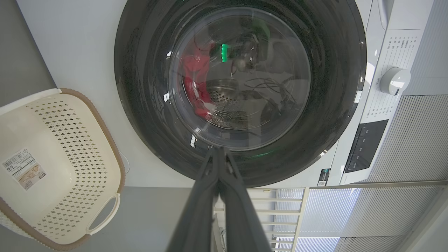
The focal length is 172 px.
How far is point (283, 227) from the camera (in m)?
1.50
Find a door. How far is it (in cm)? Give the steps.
Pixel: (140, 87)
Edge pixels: (119, 93), (356, 93)
Size in pixels = 356 - 119 = 237 px
Actual size ≈ 42.2 cm
Distance = focal length · actual size / size in pixels = 172 · 42.2 / 237 = 30.6 cm
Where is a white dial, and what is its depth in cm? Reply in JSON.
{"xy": [394, 80], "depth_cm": 29.7}
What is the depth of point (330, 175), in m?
0.42
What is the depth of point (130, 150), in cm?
44.6
